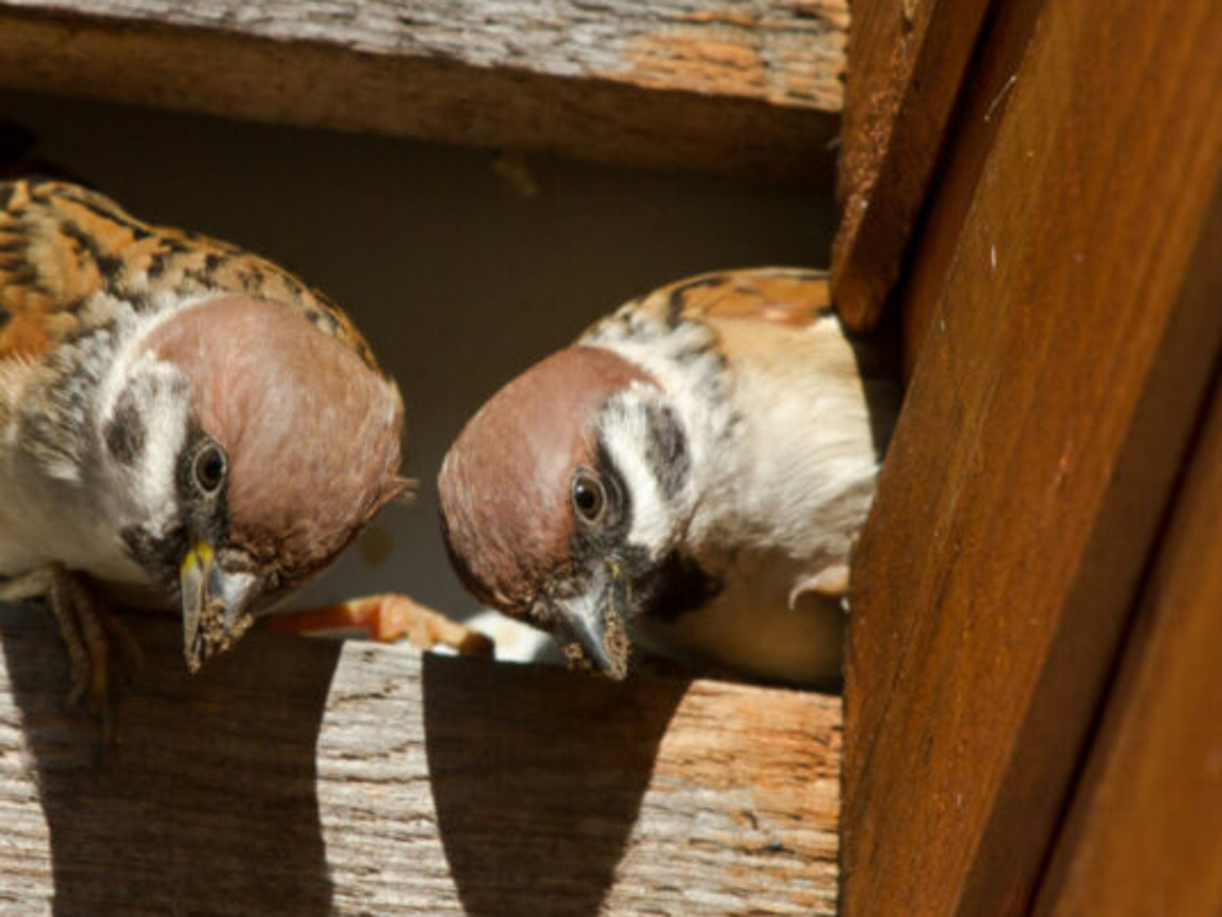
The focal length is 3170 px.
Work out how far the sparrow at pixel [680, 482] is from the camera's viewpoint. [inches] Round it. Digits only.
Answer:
11
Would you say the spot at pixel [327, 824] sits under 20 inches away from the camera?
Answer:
Yes
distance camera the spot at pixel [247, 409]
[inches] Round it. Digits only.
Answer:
10
